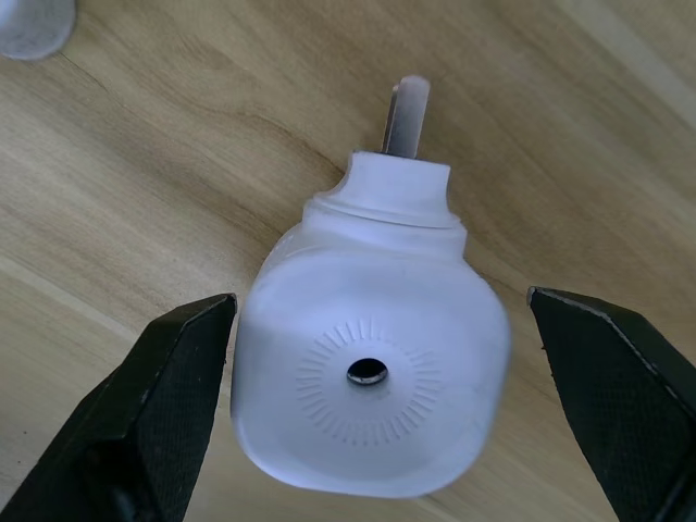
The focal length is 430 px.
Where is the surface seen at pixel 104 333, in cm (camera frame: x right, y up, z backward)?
(-7.4, -2.2, -12.8)

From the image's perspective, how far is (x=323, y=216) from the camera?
85 millimetres

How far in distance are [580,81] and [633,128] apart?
0.020m

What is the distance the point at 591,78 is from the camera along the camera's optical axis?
105mm

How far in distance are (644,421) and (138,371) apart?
3.07 inches

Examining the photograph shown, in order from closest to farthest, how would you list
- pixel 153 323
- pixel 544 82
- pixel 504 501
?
1. pixel 153 323
2. pixel 544 82
3. pixel 504 501

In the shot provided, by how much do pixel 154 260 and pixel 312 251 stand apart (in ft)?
0.208

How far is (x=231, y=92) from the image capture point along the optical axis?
10.6 centimetres

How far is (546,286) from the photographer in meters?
0.123

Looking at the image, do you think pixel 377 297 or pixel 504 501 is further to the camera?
pixel 504 501

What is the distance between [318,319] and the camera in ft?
0.262

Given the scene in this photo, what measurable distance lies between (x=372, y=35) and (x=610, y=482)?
104 mm

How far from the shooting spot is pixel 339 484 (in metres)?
0.088

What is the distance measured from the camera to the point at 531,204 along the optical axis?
11.6cm

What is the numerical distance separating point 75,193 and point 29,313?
0.042 metres

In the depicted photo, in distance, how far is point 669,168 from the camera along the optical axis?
0.373 ft

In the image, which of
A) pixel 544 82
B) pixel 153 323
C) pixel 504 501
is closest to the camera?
pixel 153 323

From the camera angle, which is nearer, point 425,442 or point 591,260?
point 425,442

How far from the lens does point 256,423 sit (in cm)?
8.4

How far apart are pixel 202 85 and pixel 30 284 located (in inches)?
3.06

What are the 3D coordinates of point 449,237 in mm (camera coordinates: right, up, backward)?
(20, 4, -84)

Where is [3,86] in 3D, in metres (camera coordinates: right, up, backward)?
(-0.085, 0.043, -0.103)

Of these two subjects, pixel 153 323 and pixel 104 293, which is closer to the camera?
pixel 153 323
